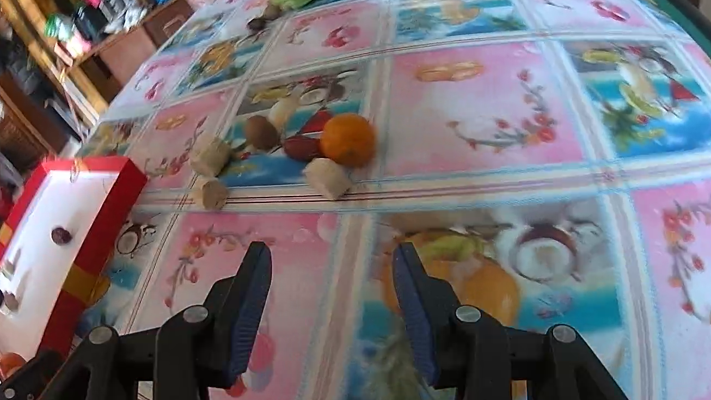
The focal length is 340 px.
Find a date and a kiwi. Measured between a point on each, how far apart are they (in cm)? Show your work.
Date: pixel (301, 147), depth ≈ 21.0 cm
Kiwi: pixel (261, 131), depth ≈ 22.8 cm
Difference across the image ≈ 3.2 cm
Depth difference = 22.8 − 21.0 = 1.8 cm
Distance = √(difference across the image² + depth difference²) = √(3.2² + 1.8²) = 3.7 cm
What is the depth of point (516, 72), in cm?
20.4
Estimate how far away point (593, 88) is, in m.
0.169
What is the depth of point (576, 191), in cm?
13.6
